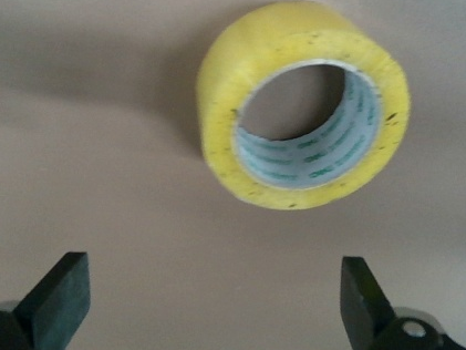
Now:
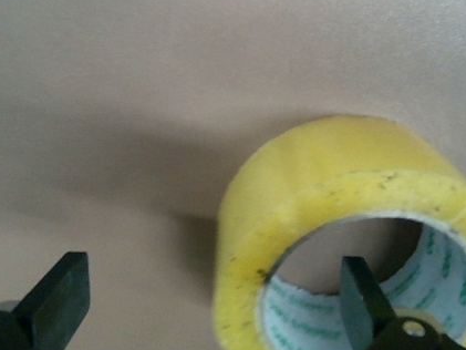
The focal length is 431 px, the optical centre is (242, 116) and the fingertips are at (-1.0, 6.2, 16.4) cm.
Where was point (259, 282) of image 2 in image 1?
[233, 118]
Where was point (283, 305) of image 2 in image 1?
[249, 145]
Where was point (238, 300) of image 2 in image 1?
[219, 132]
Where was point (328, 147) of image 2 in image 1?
[273, 20]
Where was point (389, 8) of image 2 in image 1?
out of view
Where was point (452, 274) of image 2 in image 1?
[363, 108]
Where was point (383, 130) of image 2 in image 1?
[312, 7]
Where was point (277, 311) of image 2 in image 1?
[245, 148]
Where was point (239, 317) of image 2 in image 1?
[221, 144]
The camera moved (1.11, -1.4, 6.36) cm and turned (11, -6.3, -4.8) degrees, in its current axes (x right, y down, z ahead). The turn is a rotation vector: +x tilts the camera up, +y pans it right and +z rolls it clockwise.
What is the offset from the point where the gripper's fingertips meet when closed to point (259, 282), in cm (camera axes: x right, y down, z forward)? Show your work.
Match in image 1: (233, 118)
Lens distortion: small
Without the rotation = (233, 118) rotated by (-11, 6.3, 4.8) degrees = (277, 203)
Shift in y = 203 - 282 = -79 px
Pixels from centre = 203 - 116 = 87 px
Depth = (focal length * move down - pixels from centre * move ahead) / shift = (431 * (-1.4) - 87 * 6.36) / (-79) = (-603.4 - 553.32) / (-79) = -1156.72 / (-79) = 14.6 cm
Right of the camera = (x - centre x) * depth / focal length = (259 - 242) * 14.6 / 431 = 0.6 cm
Down from the camera = (y - centre y) * depth / focal length = (282 - 116) * 14.6 / 431 = 5.6 cm
Offset = (right, down, depth) - fingertips = (0.6, 5.6, 14.6) - (-1.0, 6.2, 16.4) = (1.6, -0.6, -1.8) cm
Would the fingertips close on that exact spot? yes
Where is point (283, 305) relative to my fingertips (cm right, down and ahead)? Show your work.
Match in image 1: (249, 145)
Lens distortion: small
Without the rotation = (249, 145) rotated by (-11, 6.3, 4.8) degrees = (292, 233)
Shift in y = 233 - 305 = -72 px
Pixels from centre = 233 - 116 = 117 px
Depth = (focal length * move down - pixels from centre * move ahead) / shift = (431 * (-1.4) - 117 * 6.36) / (-72) = (-603.4 - 744.12) / (-72) = -1347.52 / (-72) = 18.7 cm
Right of the camera = (x - centre x) * depth / focal length = (283 - 242) * 18.7 / 431 = 1.8 cm
Down from the camera = (y - centre y) * depth / focal length = (305 - 116) * 18.7 / 431 = 8.2 cm
Offset = (right, down, depth) - fingertips = (1.8, 8.2, 18.7) - (-1.0, 6.2, 16.4) = (2.8, 2.0, 2.3) cm
Would the fingertips close on that exact spot? no
